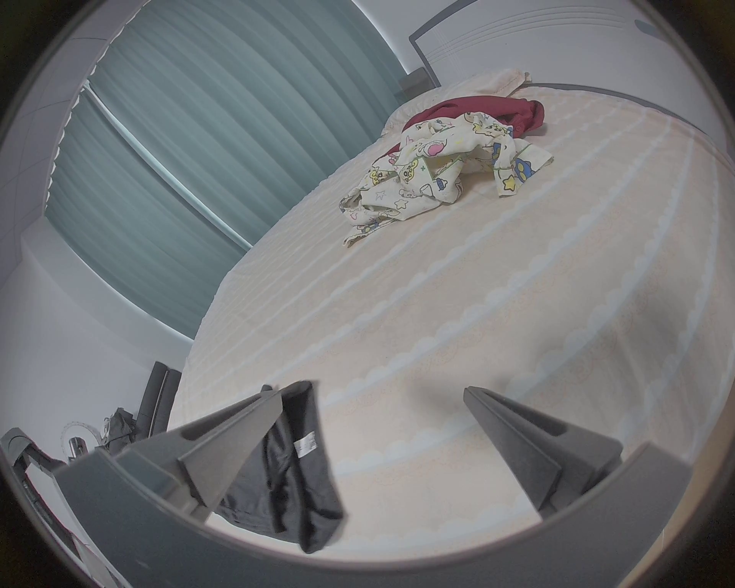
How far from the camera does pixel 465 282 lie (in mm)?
198

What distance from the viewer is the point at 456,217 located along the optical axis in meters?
0.257

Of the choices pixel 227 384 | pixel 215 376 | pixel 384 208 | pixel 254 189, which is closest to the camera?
pixel 384 208

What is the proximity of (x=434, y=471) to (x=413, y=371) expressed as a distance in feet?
0.291

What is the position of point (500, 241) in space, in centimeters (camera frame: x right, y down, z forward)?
(15.2, -6.0, 19.5)

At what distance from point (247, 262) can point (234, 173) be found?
2.452 ft

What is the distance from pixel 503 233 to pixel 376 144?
988mm

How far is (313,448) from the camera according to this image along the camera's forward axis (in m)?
0.184

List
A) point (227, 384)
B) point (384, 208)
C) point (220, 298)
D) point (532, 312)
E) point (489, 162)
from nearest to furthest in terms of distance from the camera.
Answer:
1. point (532, 312)
2. point (489, 162)
3. point (384, 208)
4. point (227, 384)
5. point (220, 298)

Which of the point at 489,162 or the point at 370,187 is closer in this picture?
the point at 489,162

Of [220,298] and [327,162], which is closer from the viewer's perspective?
[220,298]

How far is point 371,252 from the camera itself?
12.91 inches

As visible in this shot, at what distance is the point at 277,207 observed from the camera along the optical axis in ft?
4.516

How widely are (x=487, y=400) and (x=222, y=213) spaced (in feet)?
5.929

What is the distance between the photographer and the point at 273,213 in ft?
4.574

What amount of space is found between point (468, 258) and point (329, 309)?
21.2 centimetres

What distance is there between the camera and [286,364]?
0.968 feet

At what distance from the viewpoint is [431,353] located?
179mm

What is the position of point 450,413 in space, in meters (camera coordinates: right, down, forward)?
(0.068, 0.097, 0.139)

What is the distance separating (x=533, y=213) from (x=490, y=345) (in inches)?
6.80

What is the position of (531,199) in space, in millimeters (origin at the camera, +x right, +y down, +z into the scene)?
(214, -123, 194)

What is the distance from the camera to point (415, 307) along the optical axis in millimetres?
219
